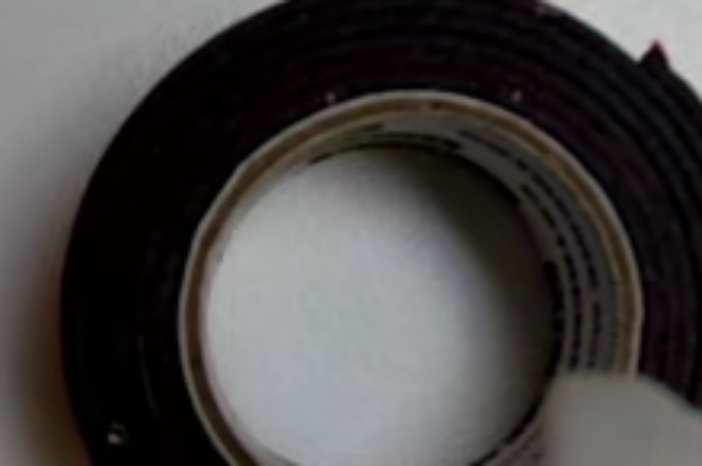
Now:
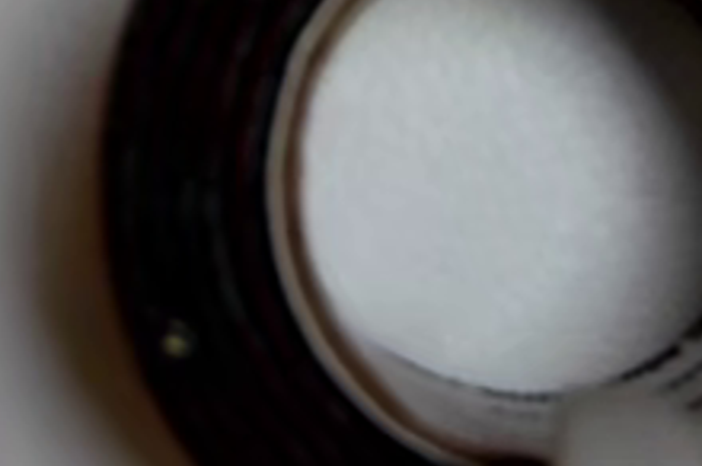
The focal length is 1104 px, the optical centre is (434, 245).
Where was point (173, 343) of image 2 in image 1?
moved
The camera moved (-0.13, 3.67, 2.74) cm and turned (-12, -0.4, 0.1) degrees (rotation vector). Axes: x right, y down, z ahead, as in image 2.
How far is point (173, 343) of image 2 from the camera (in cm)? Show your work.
Same point in image 1: it moved, so can't triangulate
Depth ≈ 11.7 cm
